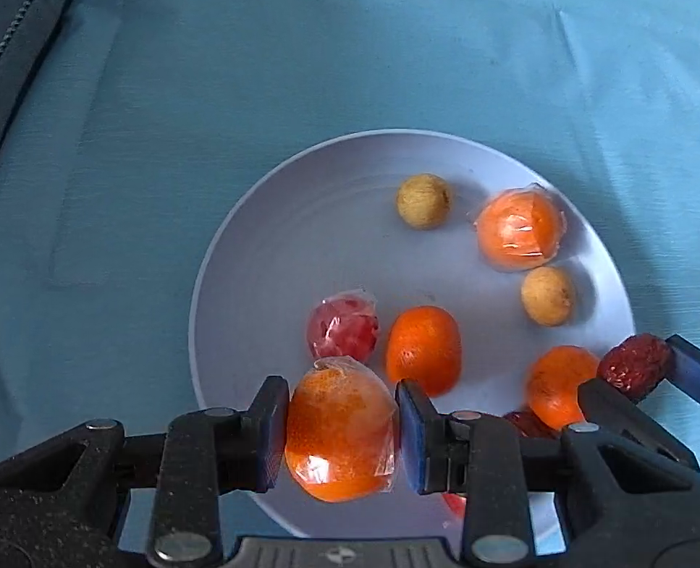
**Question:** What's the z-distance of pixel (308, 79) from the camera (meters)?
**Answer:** Approx. 0.291 meters

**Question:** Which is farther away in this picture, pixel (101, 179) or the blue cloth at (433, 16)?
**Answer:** The blue cloth at (433, 16)

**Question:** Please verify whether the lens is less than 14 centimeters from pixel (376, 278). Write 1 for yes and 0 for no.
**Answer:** 0

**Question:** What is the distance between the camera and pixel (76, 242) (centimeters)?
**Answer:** Approx. 23.7 centimeters

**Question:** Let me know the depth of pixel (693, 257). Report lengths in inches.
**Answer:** Approx. 10.9 inches

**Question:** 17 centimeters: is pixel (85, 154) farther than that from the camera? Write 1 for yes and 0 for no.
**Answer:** 1

